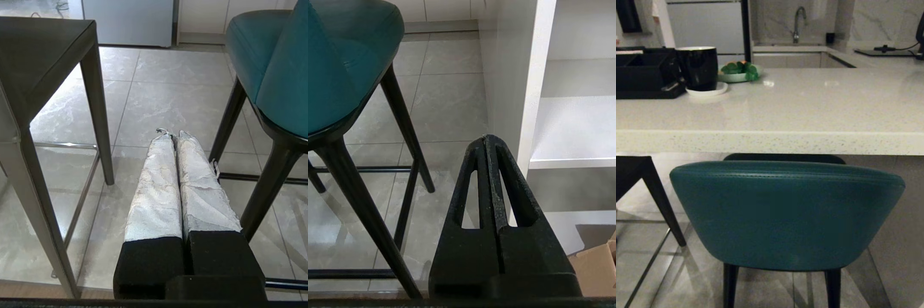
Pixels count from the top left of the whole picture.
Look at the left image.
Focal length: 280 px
Prompt: Which sits further from the lens, the surface at 150,93 or the surface at 289,66?
Response: the surface at 150,93

Prompt: The surface at 123,92 further away than the surface at 271,61? True or false?
Response: true

Prompt: Give me the range from the camera to the surface at 293,73.
Response: 31.6 centimetres

Prompt: Does the surface at 20,67 or the surface at 81,13 sit farther from the camera?
Response: the surface at 81,13

